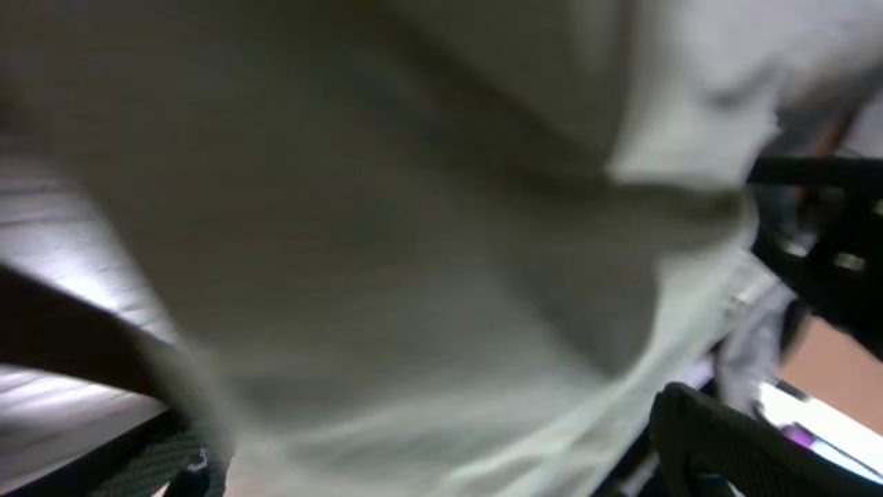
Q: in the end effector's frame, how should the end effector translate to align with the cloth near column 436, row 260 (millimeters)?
left by 1 mm, up by 18 mm
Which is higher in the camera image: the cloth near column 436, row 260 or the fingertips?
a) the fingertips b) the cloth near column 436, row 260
b
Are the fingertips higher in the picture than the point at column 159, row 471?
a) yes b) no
a
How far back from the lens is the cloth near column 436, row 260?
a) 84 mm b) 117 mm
b
